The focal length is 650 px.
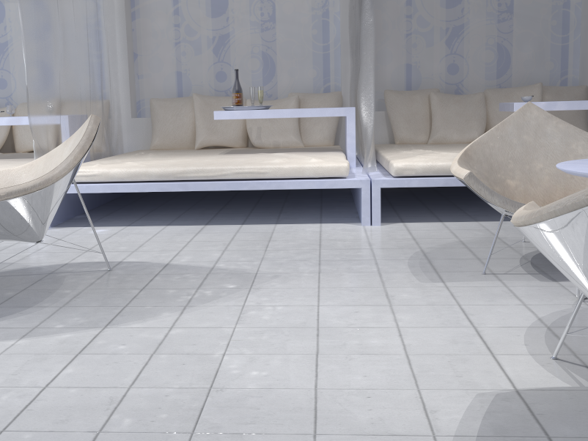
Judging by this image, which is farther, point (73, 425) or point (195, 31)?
point (195, 31)

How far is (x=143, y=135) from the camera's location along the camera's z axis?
6157 mm

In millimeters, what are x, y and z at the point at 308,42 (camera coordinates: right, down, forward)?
(135, -1689, 6129)

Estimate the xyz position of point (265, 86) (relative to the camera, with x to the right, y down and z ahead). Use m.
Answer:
(-0.28, -1.29, 6.22)

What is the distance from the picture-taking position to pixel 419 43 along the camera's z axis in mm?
6087

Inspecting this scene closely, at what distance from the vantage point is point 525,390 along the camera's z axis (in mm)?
1773

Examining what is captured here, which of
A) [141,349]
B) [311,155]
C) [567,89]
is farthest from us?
[567,89]

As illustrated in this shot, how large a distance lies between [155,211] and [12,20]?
2827 millimetres

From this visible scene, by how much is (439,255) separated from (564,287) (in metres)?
0.72

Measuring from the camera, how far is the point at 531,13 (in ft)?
19.7

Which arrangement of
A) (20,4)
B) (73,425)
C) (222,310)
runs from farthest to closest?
(20,4) → (222,310) → (73,425)

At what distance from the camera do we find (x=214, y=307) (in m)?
2.54

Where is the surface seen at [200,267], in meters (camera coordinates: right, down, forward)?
(-0.46, 0.23, 3.18)

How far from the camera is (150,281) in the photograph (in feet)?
9.64

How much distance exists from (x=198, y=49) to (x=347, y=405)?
5.08m

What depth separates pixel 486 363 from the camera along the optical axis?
1952 millimetres

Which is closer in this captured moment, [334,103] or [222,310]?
[222,310]

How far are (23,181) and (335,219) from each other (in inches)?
80.5

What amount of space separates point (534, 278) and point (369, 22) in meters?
1.98

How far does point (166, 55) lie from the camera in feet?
20.4

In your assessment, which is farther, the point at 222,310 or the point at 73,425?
the point at 222,310

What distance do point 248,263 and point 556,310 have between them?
4.74ft

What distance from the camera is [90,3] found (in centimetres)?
534
